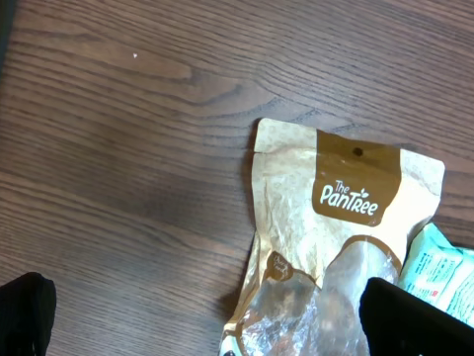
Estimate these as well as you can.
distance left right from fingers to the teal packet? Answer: 19.4 centimetres right.
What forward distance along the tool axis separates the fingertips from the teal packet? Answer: 11.2 centimetres.
